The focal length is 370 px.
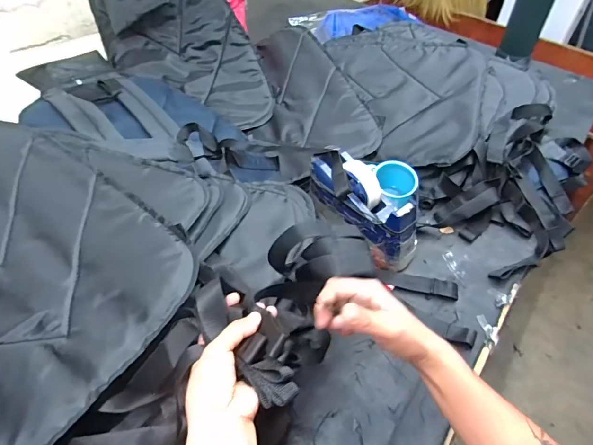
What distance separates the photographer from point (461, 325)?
511 mm

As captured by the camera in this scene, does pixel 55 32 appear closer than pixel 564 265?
Yes

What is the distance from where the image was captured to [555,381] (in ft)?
3.934

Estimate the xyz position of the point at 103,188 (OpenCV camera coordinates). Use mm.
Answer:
(-246, -45, 516)

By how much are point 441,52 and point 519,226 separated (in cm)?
39.2

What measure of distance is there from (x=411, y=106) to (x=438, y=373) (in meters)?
0.530

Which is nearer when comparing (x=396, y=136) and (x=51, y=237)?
(x=51, y=237)

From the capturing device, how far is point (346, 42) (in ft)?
2.701

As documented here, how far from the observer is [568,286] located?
1.400 metres

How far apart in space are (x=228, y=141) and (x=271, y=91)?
176 millimetres

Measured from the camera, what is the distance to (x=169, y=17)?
0.799 metres

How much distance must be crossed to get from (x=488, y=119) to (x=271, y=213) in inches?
17.40

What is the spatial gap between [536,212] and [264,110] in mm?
563

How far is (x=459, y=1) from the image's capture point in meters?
1.588

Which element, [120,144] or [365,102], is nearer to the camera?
[120,144]

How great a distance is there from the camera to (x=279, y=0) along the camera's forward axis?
1319 mm

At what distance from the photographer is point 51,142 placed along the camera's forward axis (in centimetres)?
57.0

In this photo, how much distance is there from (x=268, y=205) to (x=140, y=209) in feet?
0.582

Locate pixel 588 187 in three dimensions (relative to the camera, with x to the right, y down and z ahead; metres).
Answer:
(0.980, -0.116, 1.124)

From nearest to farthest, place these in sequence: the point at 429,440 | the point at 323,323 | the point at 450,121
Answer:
the point at 323,323
the point at 429,440
the point at 450,121

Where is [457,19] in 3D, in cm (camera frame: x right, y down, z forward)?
(74.1, -93.1, 159.6)

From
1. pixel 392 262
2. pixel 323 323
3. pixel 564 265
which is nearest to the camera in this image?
pixel 323 323

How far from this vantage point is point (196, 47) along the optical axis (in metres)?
0.816
